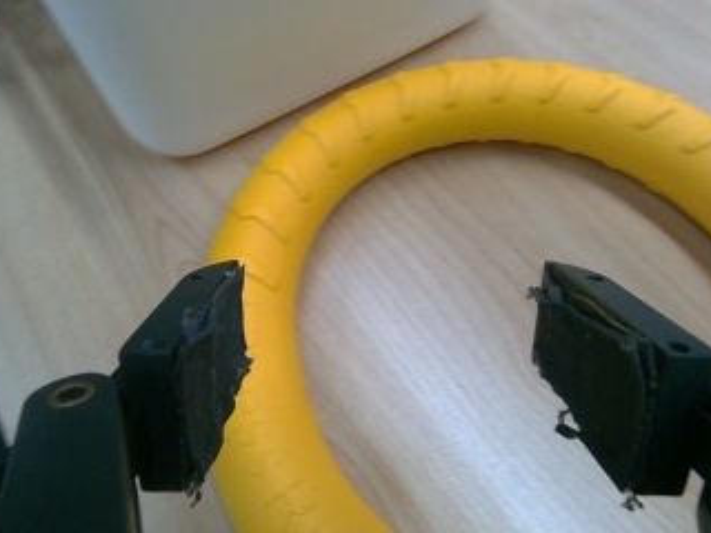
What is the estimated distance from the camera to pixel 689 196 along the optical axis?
0.751 feet

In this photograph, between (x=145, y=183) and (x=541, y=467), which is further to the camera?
(x=145, y=183)

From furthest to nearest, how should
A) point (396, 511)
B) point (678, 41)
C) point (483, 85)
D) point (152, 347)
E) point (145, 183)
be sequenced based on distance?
point (678, 41) > point (145, 183) > point (483, 85) > point (396, 511) > point (152, 347)

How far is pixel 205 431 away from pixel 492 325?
0.559 feet

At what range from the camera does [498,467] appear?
0.642ft

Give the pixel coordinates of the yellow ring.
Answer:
[565, 123]

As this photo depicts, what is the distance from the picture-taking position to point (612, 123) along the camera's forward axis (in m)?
0.232

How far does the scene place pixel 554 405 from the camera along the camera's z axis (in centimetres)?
20.7

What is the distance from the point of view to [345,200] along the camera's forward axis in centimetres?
25.3

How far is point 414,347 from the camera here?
21.8 centimetres

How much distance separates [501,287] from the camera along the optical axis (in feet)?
0.758

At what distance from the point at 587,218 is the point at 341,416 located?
0.520 ft

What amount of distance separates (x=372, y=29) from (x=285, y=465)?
0.215 meters

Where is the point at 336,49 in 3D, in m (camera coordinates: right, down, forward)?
(-0.010, -0.112, 0.250)

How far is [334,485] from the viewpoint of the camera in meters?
0.161

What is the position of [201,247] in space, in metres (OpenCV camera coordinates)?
(-0.077, -0.009, 0.240)

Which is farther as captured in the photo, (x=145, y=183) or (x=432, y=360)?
(x=145, y=183)

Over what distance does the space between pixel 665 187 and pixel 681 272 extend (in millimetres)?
42
